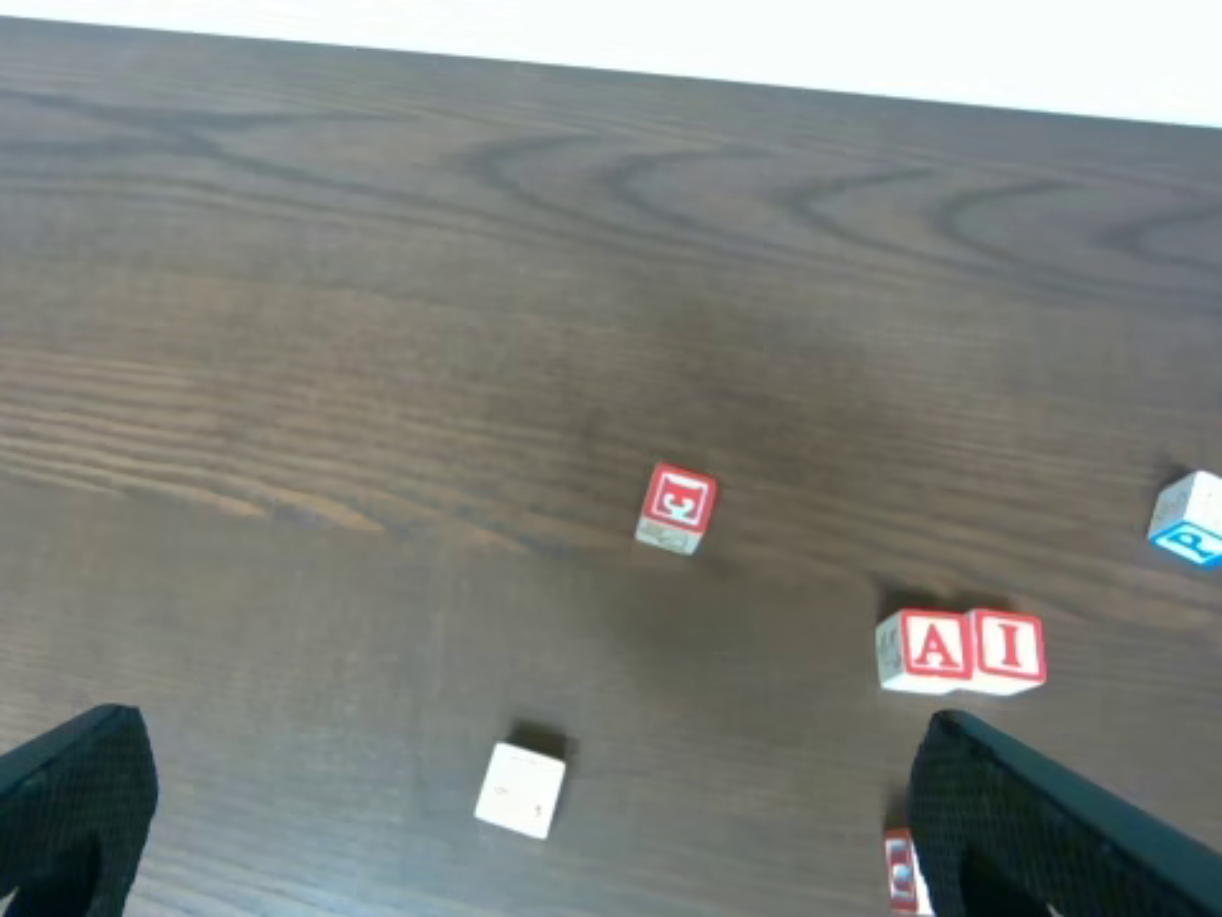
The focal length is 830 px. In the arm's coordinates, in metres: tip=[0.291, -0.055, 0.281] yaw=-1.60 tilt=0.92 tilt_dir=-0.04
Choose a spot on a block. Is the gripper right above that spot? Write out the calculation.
Block: pixel (1207, 510)
Going straight down, the gripper lands at: (510, 840)
Gap right in the image ≈ 0.329 m
Gap up in the image ≈ 0.142 m
Image right, in the arm's axes = (cos(yaw), sin(yaw)) = (cos(-1.60), sin(-1.60)) = (-0.029, -1.000)
Image up, in the arm's axes = (-sin(yaw), cos(yaw)) = (1.000, -0.029)
Move = gap right × image right + gap up × image up = 0.329 × (-0.029, -1.000) + 0.142 × (1.000, -0.029) = (0.132, -0.333) m
Target = tip + move = (0.291, -0.055) + (0.132, -0.333) = (0.423, -0.388) m
Length of the move = √(0.132² + (-0.333)²) = 0.358 m
Lined up (within 0.02 m)? 0.358 ≥ 0.02, so no
